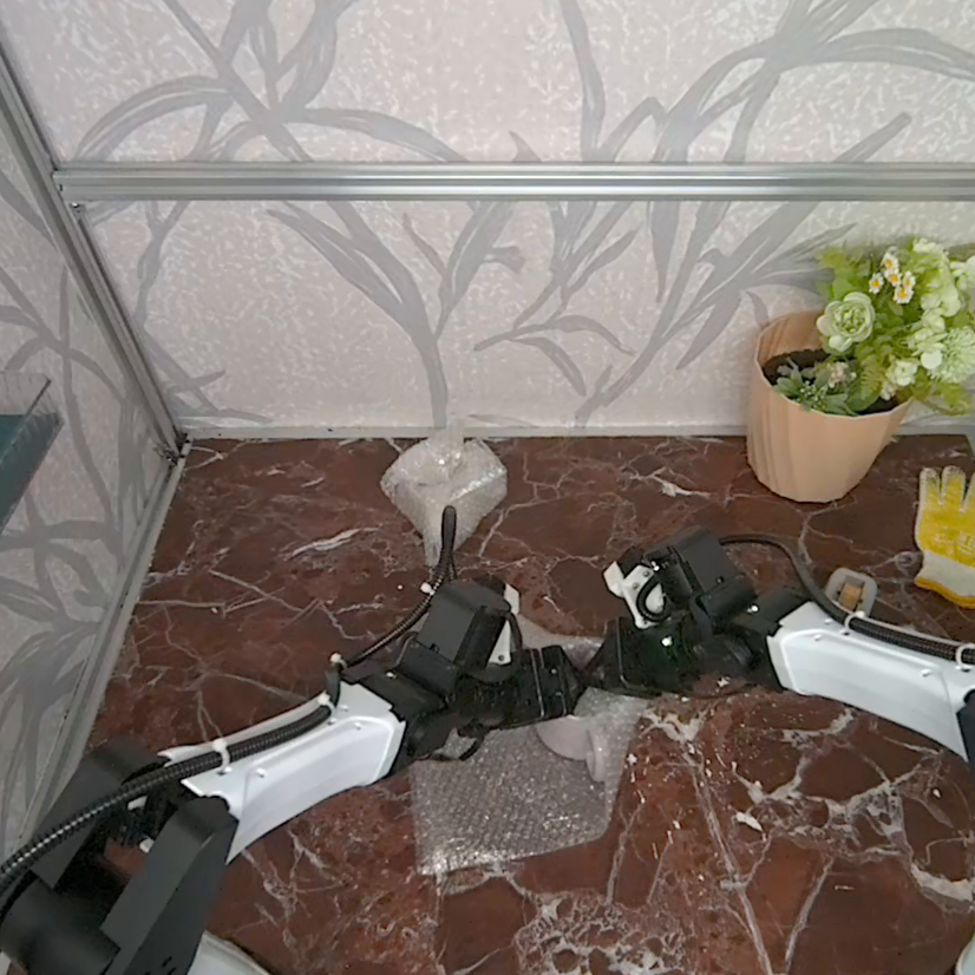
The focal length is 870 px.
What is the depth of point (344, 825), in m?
0.885
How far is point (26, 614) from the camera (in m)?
0.952
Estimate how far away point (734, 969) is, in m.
0.798
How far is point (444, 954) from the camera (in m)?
0.806
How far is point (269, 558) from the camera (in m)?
1.098
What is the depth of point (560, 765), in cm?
91.9
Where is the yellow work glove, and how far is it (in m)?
(959, 535), 1.115 m
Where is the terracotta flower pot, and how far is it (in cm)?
(785, 433), 105.1 cm
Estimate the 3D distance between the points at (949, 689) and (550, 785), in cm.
48.2
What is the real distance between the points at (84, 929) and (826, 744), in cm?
73.4
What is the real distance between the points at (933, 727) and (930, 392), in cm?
57.8
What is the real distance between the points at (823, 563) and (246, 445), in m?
0.804
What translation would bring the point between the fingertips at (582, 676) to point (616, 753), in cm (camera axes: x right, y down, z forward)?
3.1, 6.5, -5.1
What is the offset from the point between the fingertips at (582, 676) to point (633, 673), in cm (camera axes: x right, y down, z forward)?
4.3, -2.1, -9.4
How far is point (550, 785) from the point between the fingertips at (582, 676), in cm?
11.9
